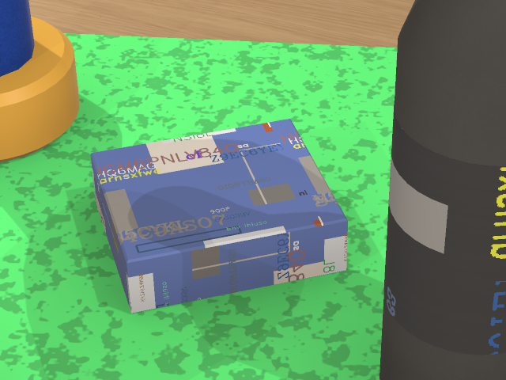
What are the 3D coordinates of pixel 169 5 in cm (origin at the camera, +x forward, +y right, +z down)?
(71.3, -4.4, -9.8)

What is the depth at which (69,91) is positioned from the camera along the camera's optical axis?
605 millimetres

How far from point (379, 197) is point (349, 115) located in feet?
0.210

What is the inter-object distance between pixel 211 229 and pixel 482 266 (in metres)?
0.132

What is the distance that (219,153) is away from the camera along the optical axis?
0.554 meters

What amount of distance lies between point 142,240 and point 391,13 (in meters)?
0.252

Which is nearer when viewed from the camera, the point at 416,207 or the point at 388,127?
the point at 416,207

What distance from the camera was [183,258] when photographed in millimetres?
505

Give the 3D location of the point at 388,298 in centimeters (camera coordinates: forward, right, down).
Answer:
(45.2, 4.6, 3.7)

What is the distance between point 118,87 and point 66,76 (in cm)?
5.2

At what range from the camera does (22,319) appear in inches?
20.19

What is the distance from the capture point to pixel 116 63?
664 mm

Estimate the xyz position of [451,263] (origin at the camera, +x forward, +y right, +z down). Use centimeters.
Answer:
(41.6, 6.2, 2.3)

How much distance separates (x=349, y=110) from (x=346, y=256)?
4.64 inches

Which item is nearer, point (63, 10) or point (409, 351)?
point (409, 351)

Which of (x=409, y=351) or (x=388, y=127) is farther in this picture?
(x=388, y=127)

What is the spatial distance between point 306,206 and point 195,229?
0.148ft

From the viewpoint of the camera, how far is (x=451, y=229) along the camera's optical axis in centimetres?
40.9

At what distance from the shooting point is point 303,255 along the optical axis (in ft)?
1.709

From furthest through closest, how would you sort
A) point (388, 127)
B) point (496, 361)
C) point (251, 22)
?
point (251, 22) → point (388, 127) → point (496, 361)

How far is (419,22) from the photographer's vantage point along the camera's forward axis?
389mm

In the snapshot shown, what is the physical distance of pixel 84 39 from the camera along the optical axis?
2.243ft

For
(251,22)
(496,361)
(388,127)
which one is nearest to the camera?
(496,361)
